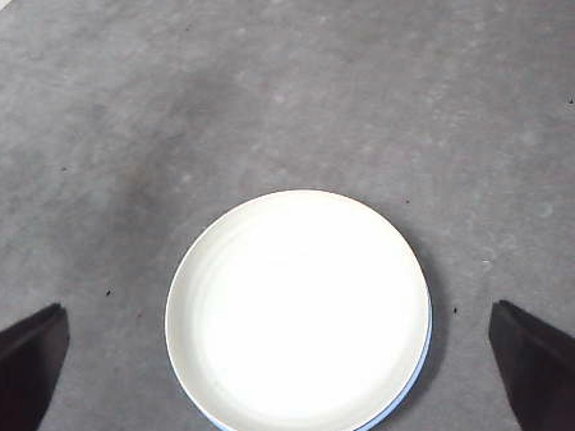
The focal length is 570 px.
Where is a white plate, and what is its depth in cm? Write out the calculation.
Location: (298, 306)
Endpoints: (165, 320), (429, 320)
Size in pixels = 429 - 165 = 264 px
Real size ≈ 20.4 cm
Depth = focal length × real size / size in pixels = 570 × 20.4 / 264 = 44.0 cm
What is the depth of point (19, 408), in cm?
10.4
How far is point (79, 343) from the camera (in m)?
0.494
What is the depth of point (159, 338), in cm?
48.1
